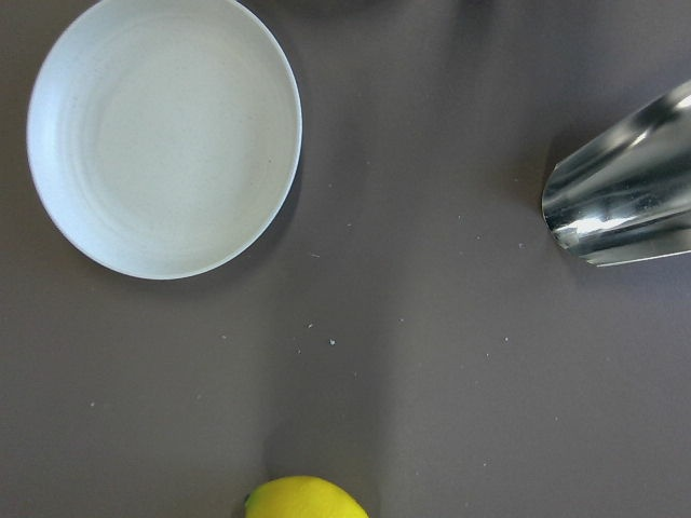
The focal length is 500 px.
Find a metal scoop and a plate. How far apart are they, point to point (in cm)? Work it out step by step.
Metal scoop: at (621, 194), depth ≈ 30.7 cm
Plate: at (163, 135), depth ≈ 36.6 cm
Offset across the image ≈ 30.8 cm
Depth offset = 36.6 - 30.7 = 5.9 cm
Distance = √(offset across the image² + depth offset²) = √(30.8² + 5.9²) = 31.4 cm
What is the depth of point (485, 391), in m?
0.341
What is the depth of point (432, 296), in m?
0.344
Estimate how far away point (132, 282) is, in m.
0.375
